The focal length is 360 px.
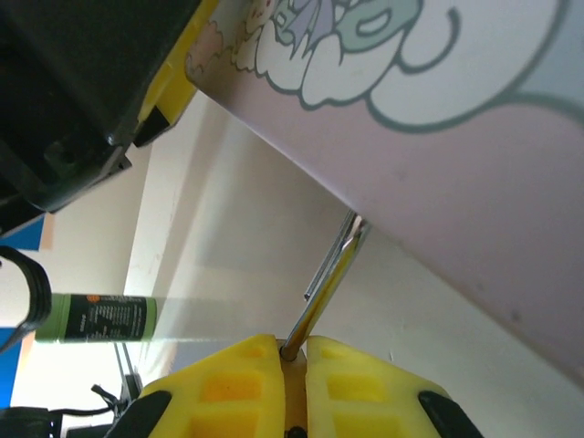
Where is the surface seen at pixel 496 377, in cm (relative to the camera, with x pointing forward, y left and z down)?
(9.4, -5.5, 4.2)

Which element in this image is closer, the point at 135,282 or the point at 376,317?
the point at 376,317

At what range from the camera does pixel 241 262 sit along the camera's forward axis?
9.19 inches

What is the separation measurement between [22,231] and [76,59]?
0.600m

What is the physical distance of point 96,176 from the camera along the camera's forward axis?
7.5 centimetres

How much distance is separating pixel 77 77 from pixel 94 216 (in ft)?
1.937

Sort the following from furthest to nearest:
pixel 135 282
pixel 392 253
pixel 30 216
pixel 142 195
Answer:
pixel 142 195 → pixel 135 282 → pixel 392 253 → pixel 30 216

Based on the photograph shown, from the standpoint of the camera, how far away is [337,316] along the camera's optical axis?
149 millimetres

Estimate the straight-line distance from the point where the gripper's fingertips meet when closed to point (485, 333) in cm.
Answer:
5.3

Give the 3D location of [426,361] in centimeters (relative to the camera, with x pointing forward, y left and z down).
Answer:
(11.2, -4.3, 4.5)

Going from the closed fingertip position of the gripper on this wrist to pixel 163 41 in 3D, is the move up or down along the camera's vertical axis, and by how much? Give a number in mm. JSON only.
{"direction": "up", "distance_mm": 66}

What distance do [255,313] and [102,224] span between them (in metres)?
0.482

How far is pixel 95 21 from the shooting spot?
0.062m

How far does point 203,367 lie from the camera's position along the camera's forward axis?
0.071 metres

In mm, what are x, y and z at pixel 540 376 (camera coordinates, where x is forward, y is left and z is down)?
(86, -60, 38)

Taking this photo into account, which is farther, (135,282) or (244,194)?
(135,282)

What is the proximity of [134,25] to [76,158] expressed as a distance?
0.028 meters

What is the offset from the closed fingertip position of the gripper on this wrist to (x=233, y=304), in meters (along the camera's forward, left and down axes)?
(0.139, 0.038, 0.022)

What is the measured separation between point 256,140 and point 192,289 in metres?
0.143

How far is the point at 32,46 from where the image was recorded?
6.0 cm

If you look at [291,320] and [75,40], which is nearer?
[75,40]

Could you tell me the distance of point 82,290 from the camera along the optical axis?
586 millimetres

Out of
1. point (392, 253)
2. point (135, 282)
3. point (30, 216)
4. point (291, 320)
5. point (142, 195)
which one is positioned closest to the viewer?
point (30, 216)

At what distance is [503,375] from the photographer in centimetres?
9.2

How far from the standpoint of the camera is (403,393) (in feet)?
0.202

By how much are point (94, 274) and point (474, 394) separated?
622mm

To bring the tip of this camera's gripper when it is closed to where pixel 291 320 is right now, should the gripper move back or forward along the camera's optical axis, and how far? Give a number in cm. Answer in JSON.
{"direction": "forward", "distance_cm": 8.2}
